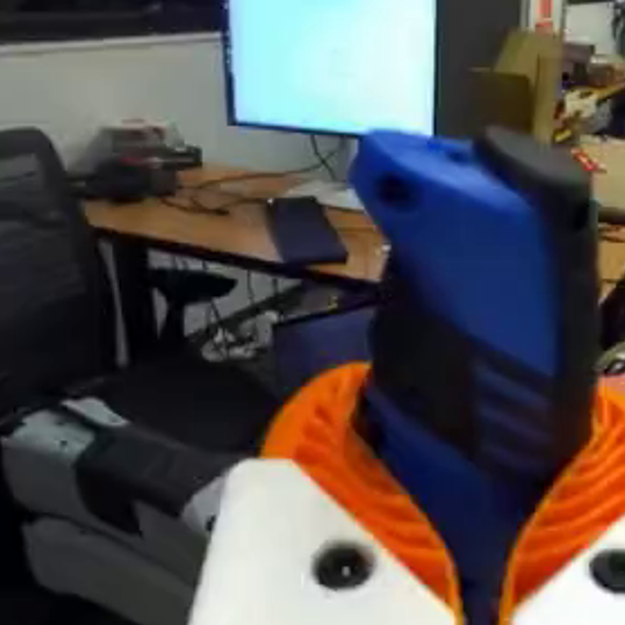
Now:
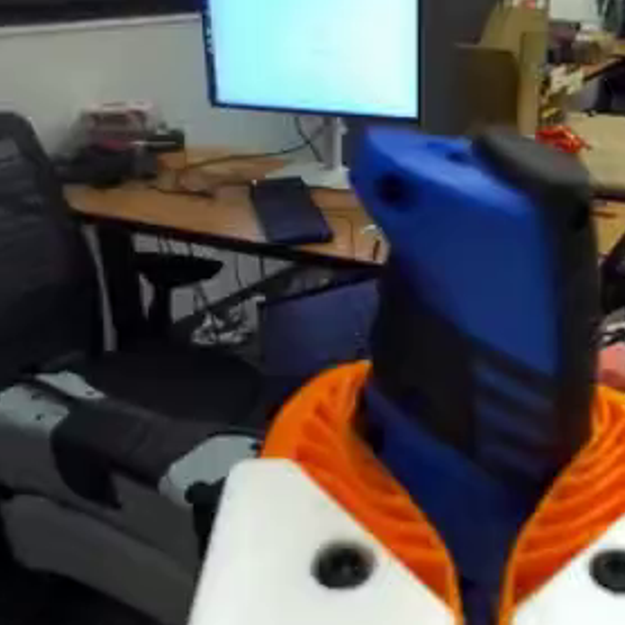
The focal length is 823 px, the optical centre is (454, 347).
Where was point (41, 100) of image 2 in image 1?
[62, 116]
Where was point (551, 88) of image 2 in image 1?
[565, 112]
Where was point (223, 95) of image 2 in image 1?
[241, 114]
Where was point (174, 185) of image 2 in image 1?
[191, 202]
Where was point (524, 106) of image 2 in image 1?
[539, 130]
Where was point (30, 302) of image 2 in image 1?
[46, 316]
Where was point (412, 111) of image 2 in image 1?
[427, 132]
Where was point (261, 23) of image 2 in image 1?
[281, 45]
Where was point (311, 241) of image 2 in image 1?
[325, 261]
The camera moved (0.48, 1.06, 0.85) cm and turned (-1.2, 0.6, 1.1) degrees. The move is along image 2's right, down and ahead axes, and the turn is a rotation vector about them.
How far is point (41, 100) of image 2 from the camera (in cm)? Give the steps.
Match in image 1: (62, 116)
Lens distortion: small
Corrected for the turn = (62, 116) rotated by (1.2, -0.6, -1.1) degrees = (44, 104)
Shift in y = 104 − 100 = 4 px, too small to triangulate
Depth ≈ 229.0 cm
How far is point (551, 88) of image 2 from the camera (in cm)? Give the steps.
Match in image 1: (565, 112)
Lens distortion: small
Corrected for the turn = (565, 112) rotated by (1.2, -0.6, -1.1) degrees = (552, 92)
Shift in y = 92 − 88 = 4 px, too small to triangulate
Depth ≈ 267.0 cm
